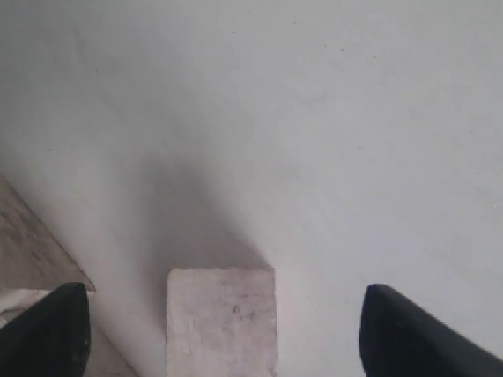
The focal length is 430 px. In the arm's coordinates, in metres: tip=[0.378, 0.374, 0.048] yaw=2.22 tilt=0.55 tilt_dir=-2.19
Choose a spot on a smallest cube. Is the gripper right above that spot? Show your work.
Smallest cube: at (221, 333)
Going straight down, the gripper lands at: (235, 301)
Offset right in the picture ~ -0.004 m
Offset up in the picture ~ -0.011 m
Picture right, in the arm's axes = (cos(yaw), sin(yaw)) = (cos(2.22), sin(2.22)) = (-0.605, 0.797)
Picture up, in the arm's axes = (-sin(yaw), cos(yaw)) = (-0.797, -0.605)
Move = offset right * picture right + offset up * picture up = -0.004 * (-0.605, 0.797) + (-0.011) * (-0.797, -0.605) = (0.011, 0.003) m
Target = tip + move = (0.378, 0.374) + (0.011, 0.003) = (0.389, 0.377) m
Length of the move = sqrt(0.011**2 + 0.003**2) = 0.011 m
Lined up (within 0.02 m)? 0.011 < 0.02, so yes
